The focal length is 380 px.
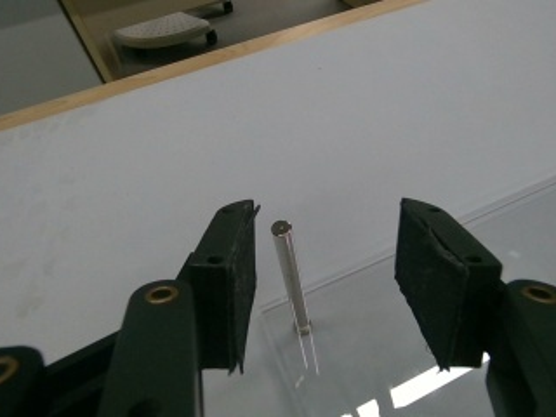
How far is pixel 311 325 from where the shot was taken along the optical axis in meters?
0.160

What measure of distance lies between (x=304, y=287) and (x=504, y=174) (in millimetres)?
127

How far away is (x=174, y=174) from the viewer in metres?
0.238

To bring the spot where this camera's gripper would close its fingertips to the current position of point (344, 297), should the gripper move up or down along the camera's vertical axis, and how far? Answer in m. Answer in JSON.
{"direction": "down", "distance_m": 0.032}

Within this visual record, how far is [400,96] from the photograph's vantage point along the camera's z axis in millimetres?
262

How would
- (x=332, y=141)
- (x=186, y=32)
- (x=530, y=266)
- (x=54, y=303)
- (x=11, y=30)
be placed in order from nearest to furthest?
(x=530, y=266)
(x=54, y=303)
(x=332, y=141)
(x=11, y=30)
(x=186, y=32)

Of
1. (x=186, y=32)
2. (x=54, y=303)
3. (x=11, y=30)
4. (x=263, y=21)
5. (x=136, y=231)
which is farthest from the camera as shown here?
(x=263, y=21)

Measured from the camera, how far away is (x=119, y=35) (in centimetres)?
160.0

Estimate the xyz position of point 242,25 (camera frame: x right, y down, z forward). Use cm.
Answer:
(-16.6, -86.0, 176.8)

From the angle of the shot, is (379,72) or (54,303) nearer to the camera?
(54,303)

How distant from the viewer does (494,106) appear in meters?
0.240

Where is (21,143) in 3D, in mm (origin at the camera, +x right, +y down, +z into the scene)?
(-192, -49, 287)

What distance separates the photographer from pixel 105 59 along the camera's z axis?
123.5cm

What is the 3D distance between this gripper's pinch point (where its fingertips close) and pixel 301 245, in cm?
7.7

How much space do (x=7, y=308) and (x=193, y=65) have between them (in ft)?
0.813

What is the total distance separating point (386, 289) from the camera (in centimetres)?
16.7

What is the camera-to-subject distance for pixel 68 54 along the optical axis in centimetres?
113.0

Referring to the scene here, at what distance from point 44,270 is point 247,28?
1755 millimetres

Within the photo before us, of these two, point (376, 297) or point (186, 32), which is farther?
point (186, 32)

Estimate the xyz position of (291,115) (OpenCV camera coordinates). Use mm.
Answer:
(9, -65, 264)

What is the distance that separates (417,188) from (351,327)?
8.9 cm

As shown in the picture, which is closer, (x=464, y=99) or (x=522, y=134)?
(x=522, y=134)

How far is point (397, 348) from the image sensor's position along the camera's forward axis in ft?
0.491

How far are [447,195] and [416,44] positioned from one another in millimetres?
170

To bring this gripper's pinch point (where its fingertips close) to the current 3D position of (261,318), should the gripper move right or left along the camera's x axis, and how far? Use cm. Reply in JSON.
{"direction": "left", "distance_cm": 2.0}

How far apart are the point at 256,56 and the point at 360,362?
0.883ft

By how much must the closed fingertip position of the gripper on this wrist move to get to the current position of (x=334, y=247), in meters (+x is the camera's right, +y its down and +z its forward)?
(0.015, 0.012, 0.072)
